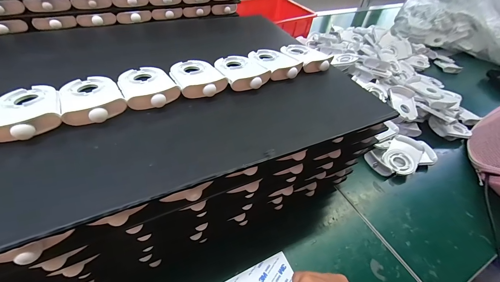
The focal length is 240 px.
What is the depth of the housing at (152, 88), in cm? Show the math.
Edges: (118, 87), (179, 87)
Actual size ≈ 7.1 cm
Size in the image = 179 - 118 = 61 px
Depth = focal length × actual size / size in the image = 240 × 7.1 / 61 = 27.9 cm
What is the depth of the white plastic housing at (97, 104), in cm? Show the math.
Edges: (60, 101), (125, 101)
Actual size ≈ 7.1 cm
Size in the image = 125 - 60 = 65 px
Depth = focal length × actual size / size in the image = 240 × 7.1 / 65 = 26.2 cm
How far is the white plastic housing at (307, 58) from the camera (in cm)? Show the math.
Edges: (280, 48), (329, 66)
Actual size ≈ 8.2 cm
Size in the image = √((329 - 280)² + (66 - 48)²) = 52 px
Depth = focal length × actual size / size in the image = 240 × 8.2 / 52 = 37.8 cm
